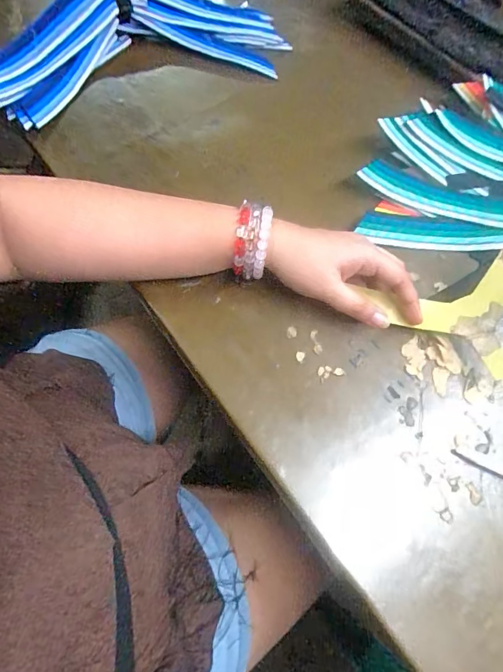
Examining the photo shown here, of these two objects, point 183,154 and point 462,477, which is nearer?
point 462,477

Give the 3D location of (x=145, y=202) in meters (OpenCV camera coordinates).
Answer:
(-0.087, -0.110, 0.315)

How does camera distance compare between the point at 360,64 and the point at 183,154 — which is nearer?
the point at 183,154

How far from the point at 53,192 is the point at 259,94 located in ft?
0.99

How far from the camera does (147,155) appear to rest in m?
0.41

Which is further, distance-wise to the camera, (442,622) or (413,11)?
(413,11)

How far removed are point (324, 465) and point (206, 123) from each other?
376 millimetres

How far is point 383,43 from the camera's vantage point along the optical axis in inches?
22.27

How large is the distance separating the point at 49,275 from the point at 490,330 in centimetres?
35.7

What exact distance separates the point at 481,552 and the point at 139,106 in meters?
0.52

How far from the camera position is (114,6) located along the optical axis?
1.473 ft

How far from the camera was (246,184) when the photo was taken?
1.383 feet

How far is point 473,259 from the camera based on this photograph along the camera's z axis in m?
0.39

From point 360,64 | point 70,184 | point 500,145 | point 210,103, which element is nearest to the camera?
point 70,184

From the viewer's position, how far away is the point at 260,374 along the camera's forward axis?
0.33 metres

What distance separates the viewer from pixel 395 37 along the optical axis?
543 mm

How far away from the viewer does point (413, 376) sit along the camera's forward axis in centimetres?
34.0

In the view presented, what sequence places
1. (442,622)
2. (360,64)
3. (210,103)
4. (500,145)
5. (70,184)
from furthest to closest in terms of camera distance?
(360,64) → (210,103) → (500,145) → (70,184) → (442,622)

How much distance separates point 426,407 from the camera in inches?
13.04

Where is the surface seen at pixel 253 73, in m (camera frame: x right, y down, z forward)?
(0.002, -0.328, 0.479)

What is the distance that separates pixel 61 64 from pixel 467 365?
54.7 cm

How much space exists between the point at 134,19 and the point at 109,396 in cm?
45.2

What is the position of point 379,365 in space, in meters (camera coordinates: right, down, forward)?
(0.105, 0.023, 0.341)
